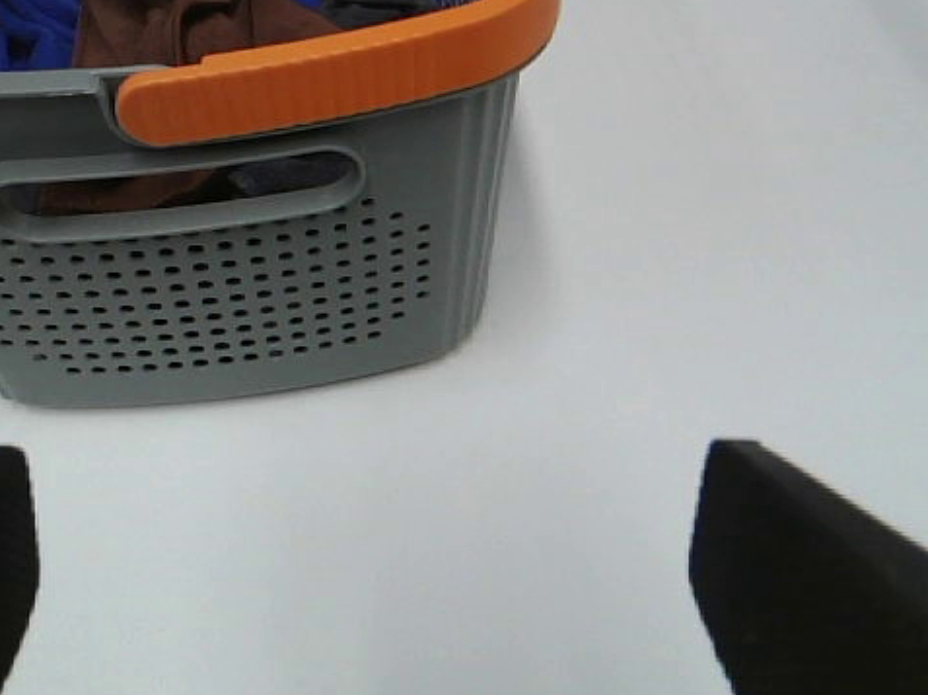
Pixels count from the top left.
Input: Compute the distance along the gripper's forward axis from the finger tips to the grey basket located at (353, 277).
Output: About 23.6 centimeters.
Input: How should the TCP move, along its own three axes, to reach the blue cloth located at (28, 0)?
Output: Left by 15.7 centimeters / up by 2.3 centimeters / forward by 38.1 centimeters.
